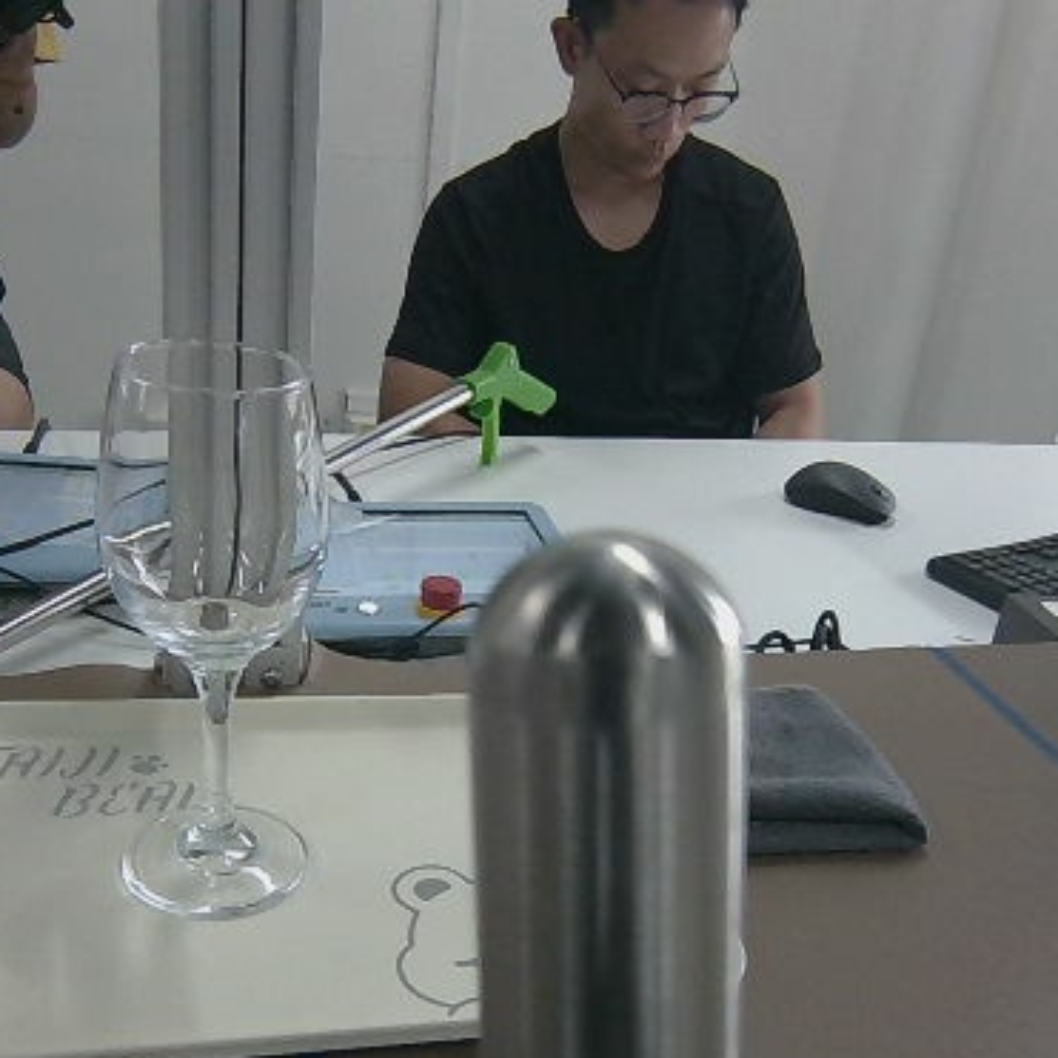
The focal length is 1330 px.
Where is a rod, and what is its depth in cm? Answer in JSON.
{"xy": [605, 942], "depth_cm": 8.7}
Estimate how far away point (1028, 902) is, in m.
0.55
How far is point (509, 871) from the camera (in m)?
0.09
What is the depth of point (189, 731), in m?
0.60
